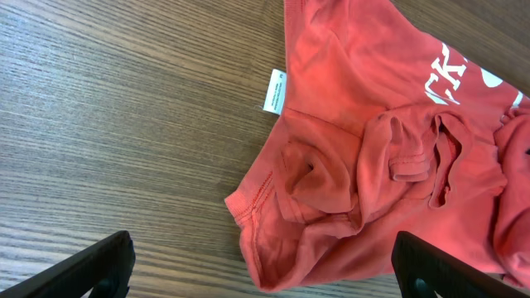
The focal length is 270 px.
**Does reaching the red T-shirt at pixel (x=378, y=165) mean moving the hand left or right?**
right

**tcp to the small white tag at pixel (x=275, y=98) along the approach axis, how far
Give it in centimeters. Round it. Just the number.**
13

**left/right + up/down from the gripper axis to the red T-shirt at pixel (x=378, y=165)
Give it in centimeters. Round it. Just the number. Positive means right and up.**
(9, -3)

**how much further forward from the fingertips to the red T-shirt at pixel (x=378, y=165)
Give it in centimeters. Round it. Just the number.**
11

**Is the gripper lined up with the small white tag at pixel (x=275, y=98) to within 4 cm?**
yes

